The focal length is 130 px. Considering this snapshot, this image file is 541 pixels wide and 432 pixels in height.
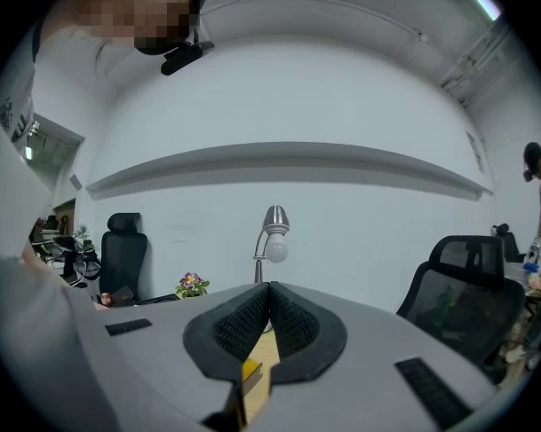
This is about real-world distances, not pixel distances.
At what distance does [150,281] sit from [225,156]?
110.0 centimetres

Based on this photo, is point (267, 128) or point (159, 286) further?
point (159, 286)

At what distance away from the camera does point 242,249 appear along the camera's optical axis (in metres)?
0.75

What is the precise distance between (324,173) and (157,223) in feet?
3.90

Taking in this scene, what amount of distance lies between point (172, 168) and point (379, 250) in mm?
1523

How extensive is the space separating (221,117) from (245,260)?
0.86 meters

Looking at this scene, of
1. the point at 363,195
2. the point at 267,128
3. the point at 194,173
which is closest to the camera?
the point at 267,128

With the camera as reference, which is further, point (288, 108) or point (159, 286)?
point (159, 286)

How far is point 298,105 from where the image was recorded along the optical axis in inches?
25.54

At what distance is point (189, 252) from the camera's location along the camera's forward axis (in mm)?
768

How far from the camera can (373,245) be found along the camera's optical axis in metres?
0.70

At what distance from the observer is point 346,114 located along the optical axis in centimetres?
62.7

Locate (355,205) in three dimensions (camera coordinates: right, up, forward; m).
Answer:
(0.516, 0.065, 0.733)

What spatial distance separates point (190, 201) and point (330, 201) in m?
0.87

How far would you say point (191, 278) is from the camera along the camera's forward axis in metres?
0.44

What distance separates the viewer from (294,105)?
2.134 ft

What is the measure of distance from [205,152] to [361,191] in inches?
38.18

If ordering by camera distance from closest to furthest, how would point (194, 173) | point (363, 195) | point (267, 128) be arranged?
point (267, 128) → point (363, 195) → point (194, 173)

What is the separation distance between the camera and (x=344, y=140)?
61.1cm

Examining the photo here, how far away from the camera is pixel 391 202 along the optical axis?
720 mm

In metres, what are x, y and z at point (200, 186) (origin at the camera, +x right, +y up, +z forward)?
(-0.455, 0.191, 0.802)

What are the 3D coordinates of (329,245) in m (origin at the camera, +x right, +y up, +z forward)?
(0.335, -0.167, 0.723)
